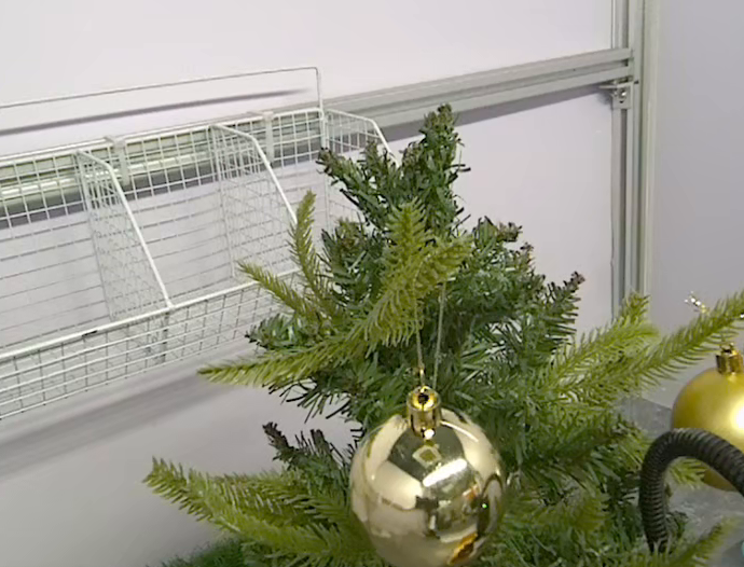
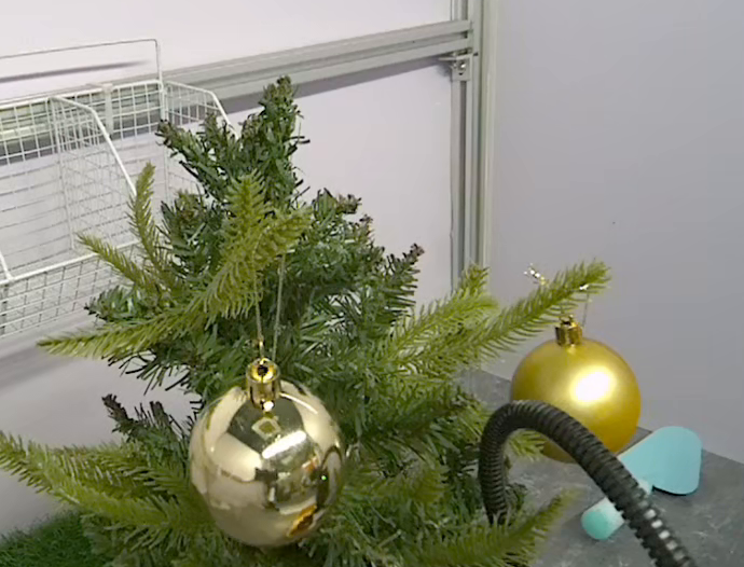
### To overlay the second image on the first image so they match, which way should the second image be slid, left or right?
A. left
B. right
B. right

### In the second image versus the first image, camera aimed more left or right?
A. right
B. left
A. right

